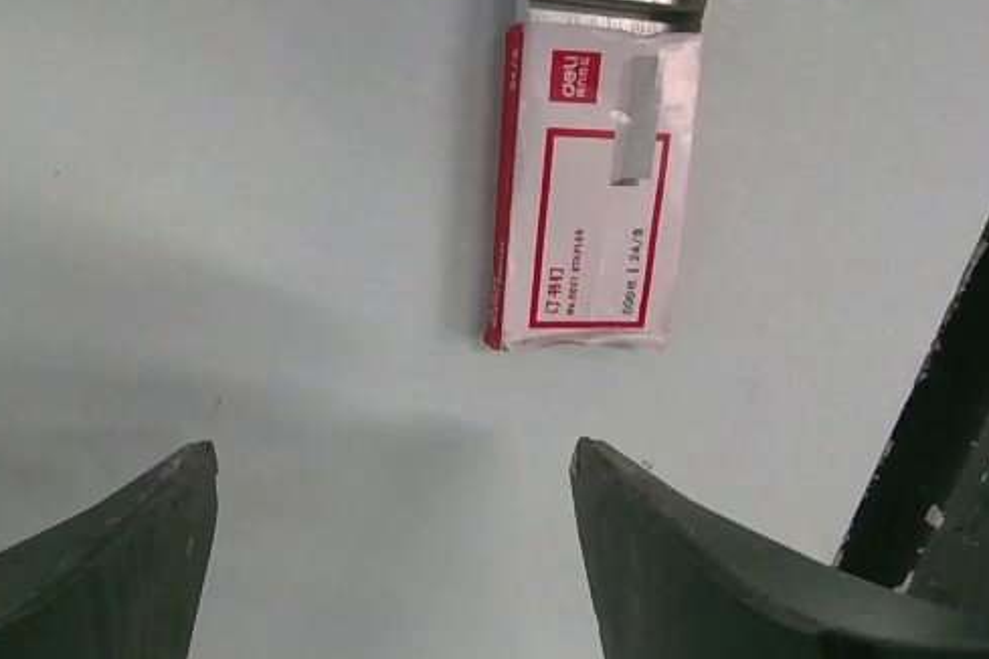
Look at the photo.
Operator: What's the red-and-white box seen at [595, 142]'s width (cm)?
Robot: 3.9 cm.
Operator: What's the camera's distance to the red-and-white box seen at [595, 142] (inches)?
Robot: 6.2 in.
